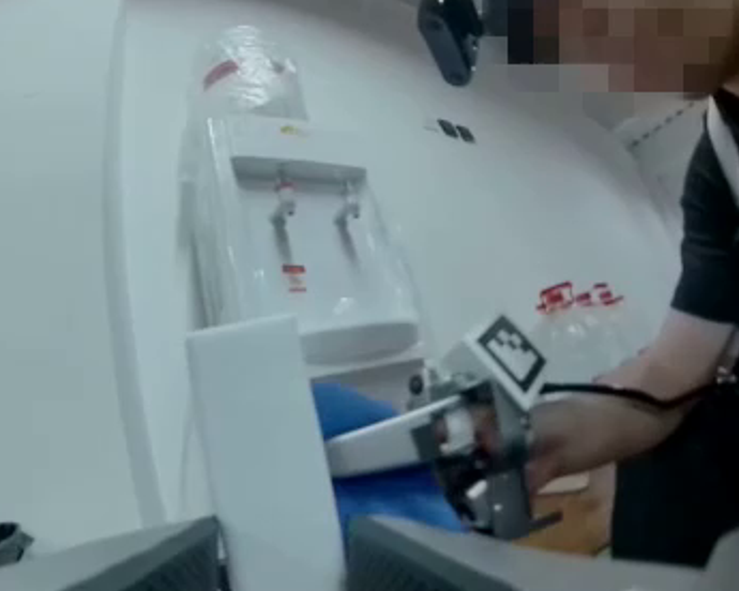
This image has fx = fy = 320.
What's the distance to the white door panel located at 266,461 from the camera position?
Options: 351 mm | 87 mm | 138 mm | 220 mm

87 mm

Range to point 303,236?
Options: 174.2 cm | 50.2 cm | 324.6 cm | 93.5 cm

50.2 cm

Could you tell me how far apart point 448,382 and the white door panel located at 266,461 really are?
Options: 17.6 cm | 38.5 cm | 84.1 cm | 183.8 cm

17.6 cm

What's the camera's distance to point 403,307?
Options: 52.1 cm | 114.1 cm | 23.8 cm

52.1 cm

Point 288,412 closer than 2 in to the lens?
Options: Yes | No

No

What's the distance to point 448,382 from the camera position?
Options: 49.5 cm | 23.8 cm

23.8 cm

